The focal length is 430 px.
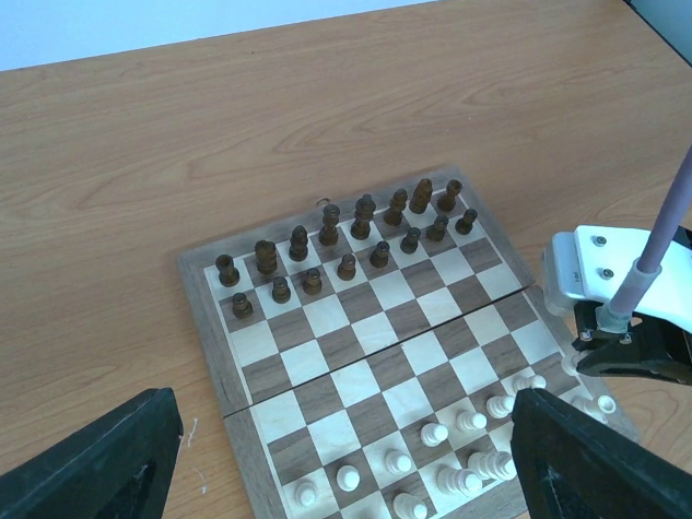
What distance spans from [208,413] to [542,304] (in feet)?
0.964

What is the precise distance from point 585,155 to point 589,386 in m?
0.282

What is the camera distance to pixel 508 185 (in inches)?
18.25

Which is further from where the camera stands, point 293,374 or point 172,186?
point 172,186

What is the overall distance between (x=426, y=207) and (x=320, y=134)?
0.151m

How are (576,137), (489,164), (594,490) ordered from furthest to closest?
(576,137)
(489,164)
(594,490)

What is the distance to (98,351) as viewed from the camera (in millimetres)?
342

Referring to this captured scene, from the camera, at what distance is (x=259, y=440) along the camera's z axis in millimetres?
301

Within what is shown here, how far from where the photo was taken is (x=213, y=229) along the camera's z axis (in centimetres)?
40.3

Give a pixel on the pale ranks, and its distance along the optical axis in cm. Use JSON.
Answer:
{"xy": [471, 421], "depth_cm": 31.9}

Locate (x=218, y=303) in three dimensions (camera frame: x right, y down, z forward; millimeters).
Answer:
(-104, 35, 346)

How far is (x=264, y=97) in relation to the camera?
0.487 m

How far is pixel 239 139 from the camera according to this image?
0.456 metres

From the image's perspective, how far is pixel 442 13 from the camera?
594 millimetres

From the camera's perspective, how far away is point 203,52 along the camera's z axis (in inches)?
20.14

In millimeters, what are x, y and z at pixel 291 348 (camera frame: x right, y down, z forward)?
(-43, 69, 335)

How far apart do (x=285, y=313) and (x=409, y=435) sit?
133 mm

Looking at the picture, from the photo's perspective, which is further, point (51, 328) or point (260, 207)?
point (260, 207)
